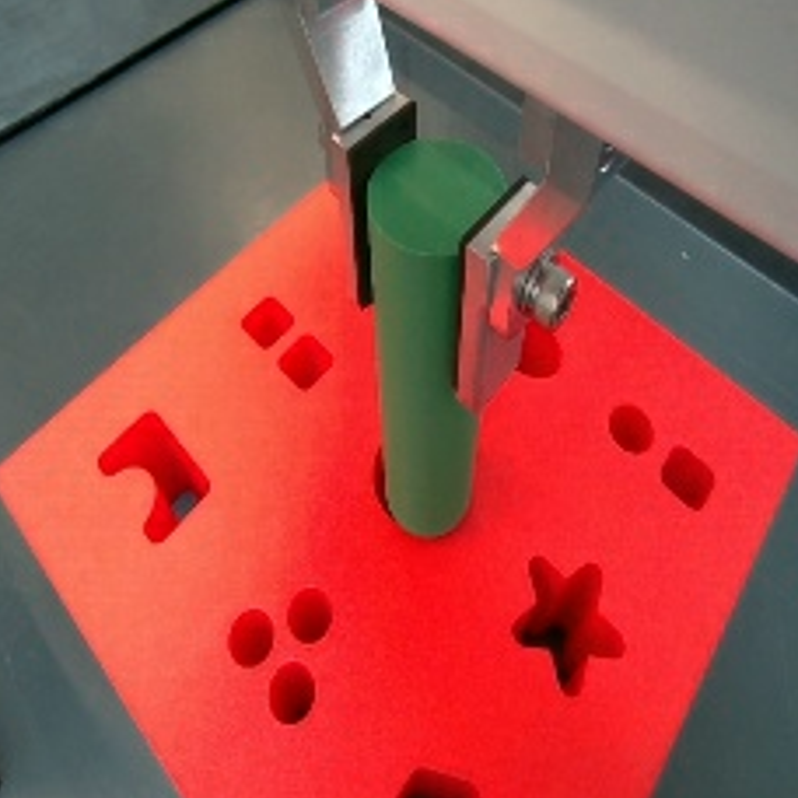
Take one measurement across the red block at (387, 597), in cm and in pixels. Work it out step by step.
True size: about 23.1 cm
Edge pixels: (175, 785), (677, 343)
Size in the image = sqrt((677 - 175)^2 + (785 - 343)^2) = 669 px
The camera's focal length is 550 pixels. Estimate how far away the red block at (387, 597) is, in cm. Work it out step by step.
Distance from the camera = focal length * true size / size in the image = 550 * 23.1 / 669 = 19.0 cm
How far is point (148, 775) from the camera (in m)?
0.21
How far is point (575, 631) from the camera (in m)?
0.21
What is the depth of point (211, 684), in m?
0.17
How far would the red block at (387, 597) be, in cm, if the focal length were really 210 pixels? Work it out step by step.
Distance from the camera = focal length * true size / size in the image = 210 * 23.1 / 669 = 7.3 cm
